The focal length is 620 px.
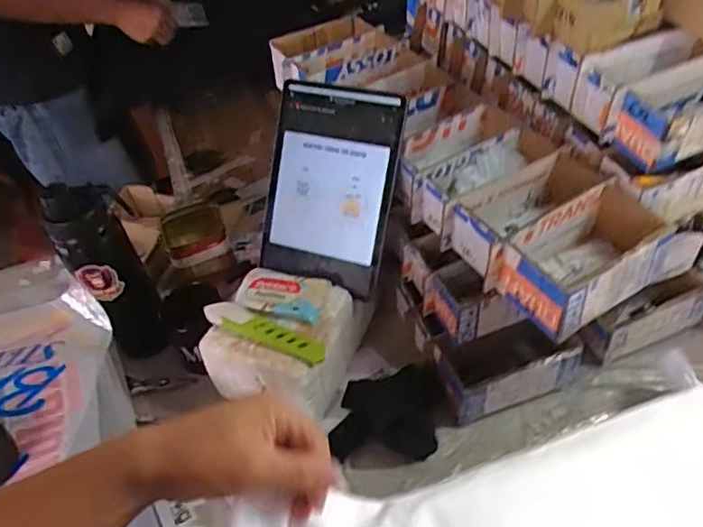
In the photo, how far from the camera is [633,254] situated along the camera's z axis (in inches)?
23.55

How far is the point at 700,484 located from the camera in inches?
19.06

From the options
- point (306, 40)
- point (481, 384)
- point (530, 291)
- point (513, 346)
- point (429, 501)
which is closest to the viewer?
point (429, 501)

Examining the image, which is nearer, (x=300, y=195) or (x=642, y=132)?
(x=642, y=132)

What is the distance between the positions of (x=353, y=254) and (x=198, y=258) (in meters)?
0.266

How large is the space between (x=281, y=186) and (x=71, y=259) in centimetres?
26.4

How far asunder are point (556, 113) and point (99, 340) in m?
0.620

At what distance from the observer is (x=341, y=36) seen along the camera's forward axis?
3.207 ft

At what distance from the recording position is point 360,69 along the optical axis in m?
0.909

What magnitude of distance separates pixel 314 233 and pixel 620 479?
0.456 metres

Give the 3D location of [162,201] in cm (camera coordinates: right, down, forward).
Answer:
(-32.1, -10.5, 105.4)

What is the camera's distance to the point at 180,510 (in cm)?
68.8

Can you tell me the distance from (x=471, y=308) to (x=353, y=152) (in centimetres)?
23.7

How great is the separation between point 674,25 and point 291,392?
0.601 m

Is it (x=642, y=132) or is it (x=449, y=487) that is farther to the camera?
(x=642, y=132)

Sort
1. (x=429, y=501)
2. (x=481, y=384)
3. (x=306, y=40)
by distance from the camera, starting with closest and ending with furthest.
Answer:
(x=429, y=501), (x=481, y=384), (x=306, y=40)

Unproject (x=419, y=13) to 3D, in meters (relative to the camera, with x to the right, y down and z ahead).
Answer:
(0.116, -0.426, 1.052)

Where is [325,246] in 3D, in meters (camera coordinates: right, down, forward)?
(-0.033, -0.021, 0.787)

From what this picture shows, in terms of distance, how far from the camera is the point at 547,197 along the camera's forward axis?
0.738 m

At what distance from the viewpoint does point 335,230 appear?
0.779m

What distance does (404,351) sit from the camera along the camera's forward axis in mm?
817

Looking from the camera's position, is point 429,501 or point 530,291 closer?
point 429,501

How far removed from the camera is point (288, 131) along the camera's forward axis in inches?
30.33
